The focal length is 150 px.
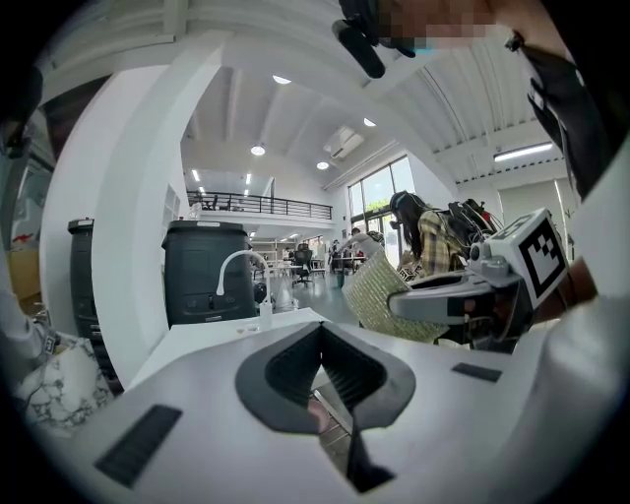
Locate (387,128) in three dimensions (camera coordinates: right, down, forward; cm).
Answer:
(87.1, -153.5, 144.7)

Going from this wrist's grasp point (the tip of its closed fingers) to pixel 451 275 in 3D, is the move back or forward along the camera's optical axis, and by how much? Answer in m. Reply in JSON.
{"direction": "forward", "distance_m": 0.032}

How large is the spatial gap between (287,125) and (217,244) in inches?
193.62

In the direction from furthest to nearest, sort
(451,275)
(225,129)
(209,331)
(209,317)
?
1. (225,129)
2. (209,317)
3. (209,331)
4. (451,275)

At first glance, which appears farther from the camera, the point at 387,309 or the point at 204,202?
the point at 204,202

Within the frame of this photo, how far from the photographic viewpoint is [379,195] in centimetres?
499.1

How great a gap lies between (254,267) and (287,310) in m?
3.574

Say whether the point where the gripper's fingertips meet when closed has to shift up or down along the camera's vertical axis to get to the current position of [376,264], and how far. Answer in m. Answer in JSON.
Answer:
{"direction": "up", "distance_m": 0.039}

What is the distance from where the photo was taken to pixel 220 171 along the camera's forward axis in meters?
4.253

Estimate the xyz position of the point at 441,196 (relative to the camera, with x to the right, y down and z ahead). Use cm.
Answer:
(327.1, -144.7, 313.5)

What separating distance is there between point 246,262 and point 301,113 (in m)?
4.728

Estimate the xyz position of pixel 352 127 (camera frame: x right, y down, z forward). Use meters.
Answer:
(1.114, -3.914, 3.845)

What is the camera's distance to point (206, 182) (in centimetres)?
435.7

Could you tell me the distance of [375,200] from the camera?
16.932ft

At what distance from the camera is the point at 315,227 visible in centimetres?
644.4

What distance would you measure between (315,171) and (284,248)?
3609 mm

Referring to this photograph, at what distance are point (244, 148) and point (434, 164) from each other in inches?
214.94

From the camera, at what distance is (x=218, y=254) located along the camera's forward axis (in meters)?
0.800

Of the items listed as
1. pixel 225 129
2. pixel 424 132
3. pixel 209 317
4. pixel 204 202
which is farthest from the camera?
pixel 204 202

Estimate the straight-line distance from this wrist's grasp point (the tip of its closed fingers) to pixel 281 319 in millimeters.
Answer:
689

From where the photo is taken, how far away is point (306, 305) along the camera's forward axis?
2.475m

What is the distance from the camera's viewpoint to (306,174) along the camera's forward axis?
19.454 feet

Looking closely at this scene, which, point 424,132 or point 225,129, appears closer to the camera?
point 424,132

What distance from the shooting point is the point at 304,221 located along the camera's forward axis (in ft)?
20.436

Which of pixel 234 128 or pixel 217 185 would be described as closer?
pixel 234 128

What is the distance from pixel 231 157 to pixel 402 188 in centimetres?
578.3

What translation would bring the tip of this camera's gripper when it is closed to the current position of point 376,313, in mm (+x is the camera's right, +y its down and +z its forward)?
(61, 20, 50)
